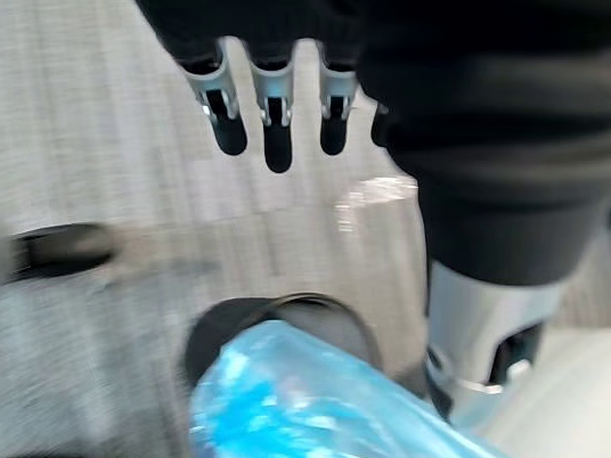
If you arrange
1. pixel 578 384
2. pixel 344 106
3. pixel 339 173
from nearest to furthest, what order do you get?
pixel 344 106 → pixel 578 384 → pixel 339 173

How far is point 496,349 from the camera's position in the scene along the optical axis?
70 mm

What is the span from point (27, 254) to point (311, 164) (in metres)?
0.48

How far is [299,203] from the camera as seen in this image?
0.69m

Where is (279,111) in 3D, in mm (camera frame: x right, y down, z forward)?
(-12, -56, 163)

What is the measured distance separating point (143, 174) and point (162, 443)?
411 millimetres

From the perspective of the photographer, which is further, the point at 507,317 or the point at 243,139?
the point at 243,139

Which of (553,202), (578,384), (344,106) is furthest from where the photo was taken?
(578,384)

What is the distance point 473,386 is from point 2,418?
59.1 cm

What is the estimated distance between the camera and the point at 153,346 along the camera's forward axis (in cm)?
53.4

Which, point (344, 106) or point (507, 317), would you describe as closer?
point (507, 317)

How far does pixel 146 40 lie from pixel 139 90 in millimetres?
89

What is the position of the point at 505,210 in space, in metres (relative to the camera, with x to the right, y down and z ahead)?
(0.031, -0.003, 0.052)

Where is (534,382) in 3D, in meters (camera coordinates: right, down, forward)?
(0.325, 0.218, 0.486)

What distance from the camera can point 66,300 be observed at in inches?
19.16

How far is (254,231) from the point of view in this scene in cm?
63.7

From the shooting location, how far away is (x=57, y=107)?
0.51m

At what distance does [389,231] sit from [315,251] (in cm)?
21.6

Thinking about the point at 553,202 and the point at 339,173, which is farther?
the point at 339,173

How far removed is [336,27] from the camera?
6.4cm

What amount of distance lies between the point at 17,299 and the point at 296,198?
1.479 feet

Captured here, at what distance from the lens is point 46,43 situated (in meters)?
0.51

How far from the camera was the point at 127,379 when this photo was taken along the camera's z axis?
1.686 feet
